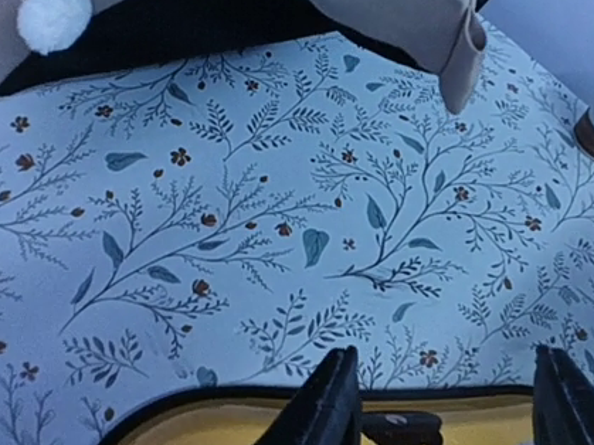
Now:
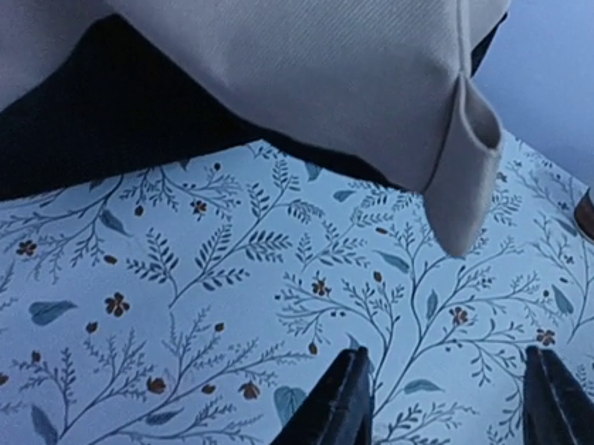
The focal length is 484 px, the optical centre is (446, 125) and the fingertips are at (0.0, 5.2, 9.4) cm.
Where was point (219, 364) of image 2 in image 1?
[261, 207]
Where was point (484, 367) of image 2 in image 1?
[476, 237]
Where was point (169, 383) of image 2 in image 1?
[219, 219]
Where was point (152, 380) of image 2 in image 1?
[205, 216]
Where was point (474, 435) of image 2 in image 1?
[461, 289]
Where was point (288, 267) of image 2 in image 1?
[323, 138]
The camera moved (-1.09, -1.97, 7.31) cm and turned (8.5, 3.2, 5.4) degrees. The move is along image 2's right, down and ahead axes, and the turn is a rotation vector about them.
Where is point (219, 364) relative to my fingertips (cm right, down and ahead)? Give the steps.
In image 1: (261, 207)
Lens distortion: too large to triangulate
Estimated depth ≈ 24.2 cm
Right of the camera ≈ -13.5 cm
Down from the camera ≈ 14.2 cm
Offset = (right, down, depth) − fingertips = (-13.5, 14.2, 24.2) − (0.0, 5.2, 9.4) = (-13.5, 9.0, 14.8) cm
Would closing now pinch that exact spot? no
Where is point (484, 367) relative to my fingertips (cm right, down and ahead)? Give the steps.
In image 1: (476, 237)
Lens distortion: too large to triangulate
Estimated depth ≈ 31.6 cm
Right of the camera ≈ 2.7 cm
Down from the camera ≈ 17.3 cm
Offset = (right, down, depth) − fingertips = (2.7, 17.3, 31.6) − (0.0, 5.2, 9.4) = (2.7, 12.1, 22.2) cm
Would closing now pinch that exact spot? no
